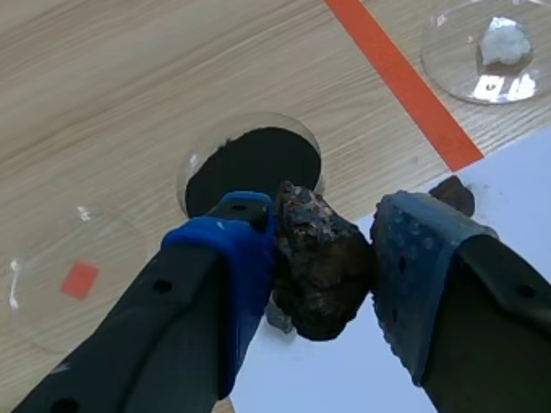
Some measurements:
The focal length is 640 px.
Tell me the distance from the viewpoint to the dark brownish mineral at (321, 276).
140 millimetres
Pixel (23, 237) is how far from the camera?
399 millimetres
What's nearer the camera in this picture, pixel (5, 20) or pixel (342, 34)?
Pixel (342, 34)
Judge whether pixel (371, 282) lies more than 80 millimetres away from the camera. True or false?
True
Which is further into the scene, pixel (486, 104) or pixel (276, 264)?
Pixel (486, 104)
Not the pixel distance, the real one: how far is pixel (485, 76) from the dark brownish mineral at (321, 276)?
284 millimetres
